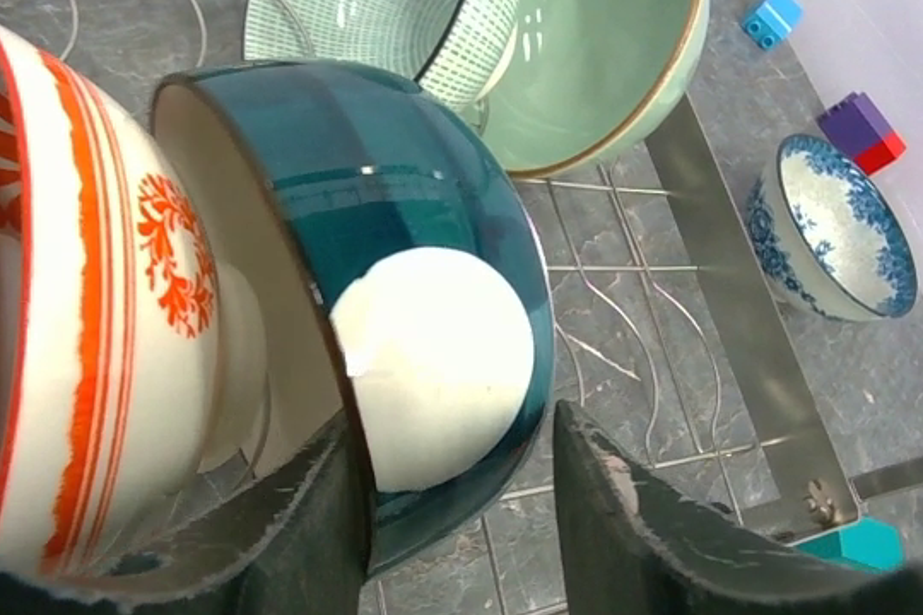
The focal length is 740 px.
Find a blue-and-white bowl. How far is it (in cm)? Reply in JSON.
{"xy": [838, 222], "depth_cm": 46.3}
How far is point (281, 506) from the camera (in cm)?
9.1
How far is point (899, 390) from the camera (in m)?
0.485
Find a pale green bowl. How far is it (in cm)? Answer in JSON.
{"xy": [587, 93], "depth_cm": 28.6}
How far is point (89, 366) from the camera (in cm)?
9.9
